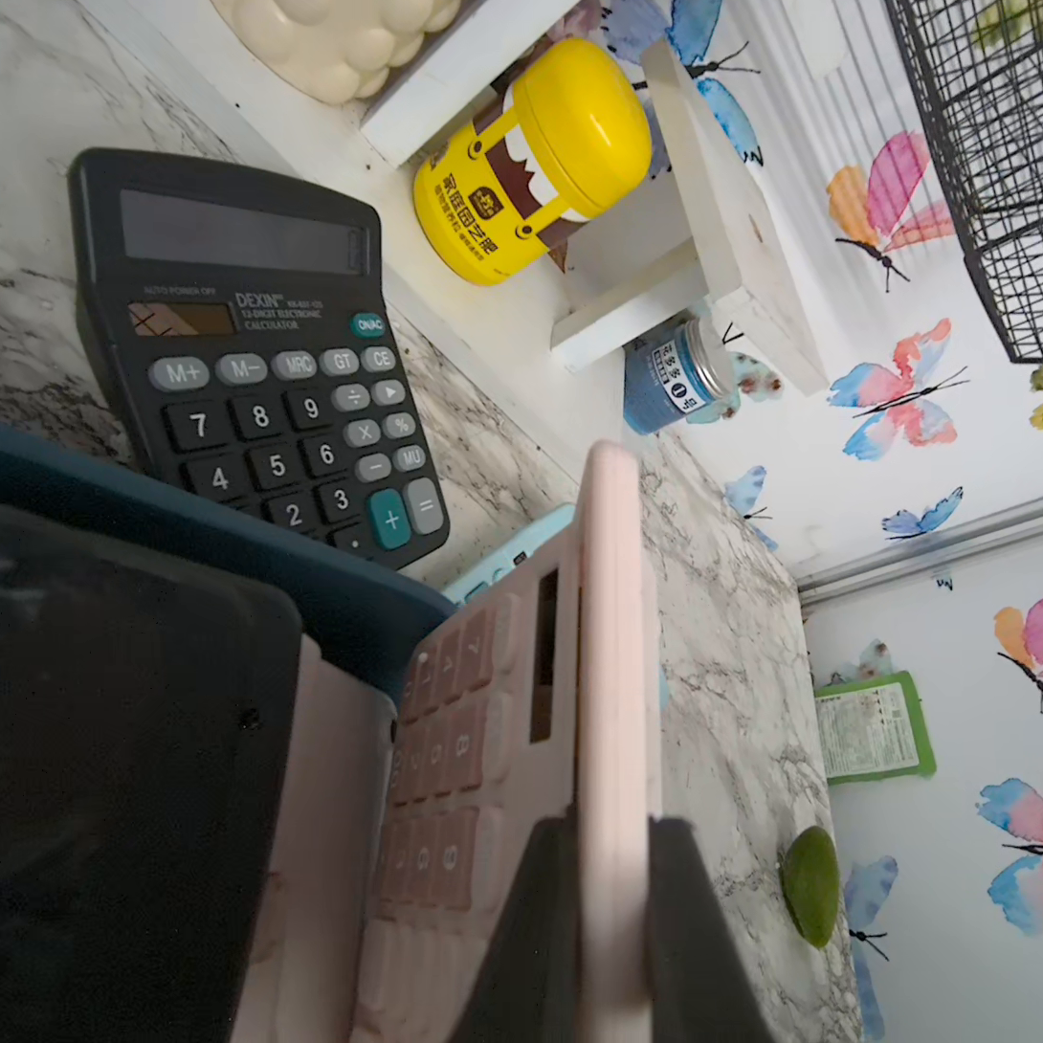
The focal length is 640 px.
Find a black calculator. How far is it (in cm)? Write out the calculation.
Position in the image: (233, 323)
Edge pixels: (105, 391), (389, 325)
Size in pixels = √((389 - 105)² + (391 - 325)²) = 292 px
Actual size ≈ 11.1 cm
Distance = focal length × actual size / size in pixels = 640 × 11.1 / 292 = 24.3 cm
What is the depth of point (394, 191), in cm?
34.0
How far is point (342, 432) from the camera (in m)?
0.256
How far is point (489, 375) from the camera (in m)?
0.366
